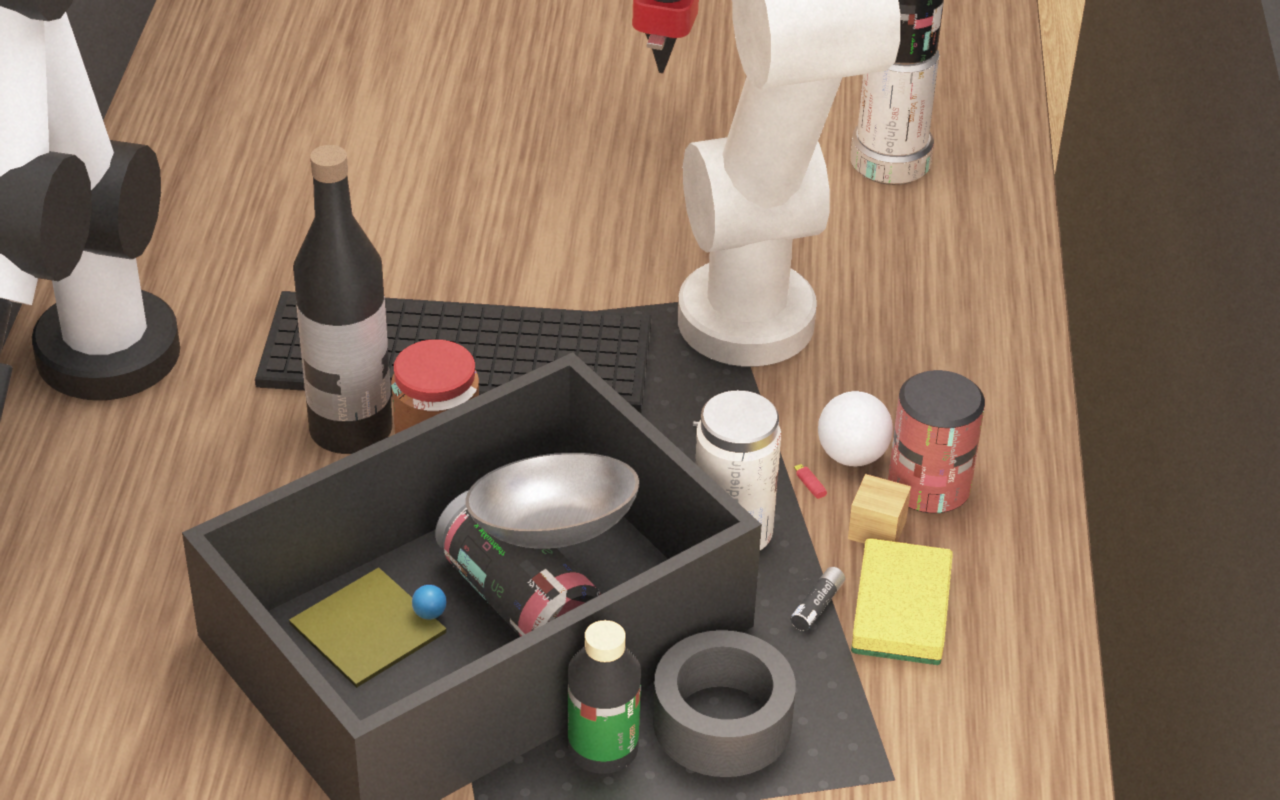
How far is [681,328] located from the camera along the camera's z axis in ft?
7.197

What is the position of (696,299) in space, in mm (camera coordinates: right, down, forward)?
(54, -96, 2188)

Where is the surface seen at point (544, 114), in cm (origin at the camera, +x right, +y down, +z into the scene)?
(-10.3, -30.7, 247.4)

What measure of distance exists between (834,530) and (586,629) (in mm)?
324

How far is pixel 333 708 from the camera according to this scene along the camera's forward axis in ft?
5.539

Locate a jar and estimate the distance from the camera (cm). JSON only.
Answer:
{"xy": [742, 452], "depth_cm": 189.6}

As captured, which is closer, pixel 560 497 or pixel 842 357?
pixel 560 497

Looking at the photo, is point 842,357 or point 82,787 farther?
point 842,357

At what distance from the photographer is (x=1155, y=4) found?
2550 mm

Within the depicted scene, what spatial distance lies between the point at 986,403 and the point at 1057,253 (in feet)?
0.816

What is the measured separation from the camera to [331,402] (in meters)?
2.028

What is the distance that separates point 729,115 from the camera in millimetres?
2480

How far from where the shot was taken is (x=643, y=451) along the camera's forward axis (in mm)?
1933

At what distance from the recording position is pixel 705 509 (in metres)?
1.883

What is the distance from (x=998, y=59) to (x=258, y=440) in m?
0.987

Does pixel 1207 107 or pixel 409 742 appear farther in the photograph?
pixel 1207 107

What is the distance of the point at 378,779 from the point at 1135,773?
3.127 feet

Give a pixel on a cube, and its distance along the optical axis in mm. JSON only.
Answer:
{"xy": [879, 510], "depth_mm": 1970}

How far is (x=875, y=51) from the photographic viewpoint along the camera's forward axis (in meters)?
1.841
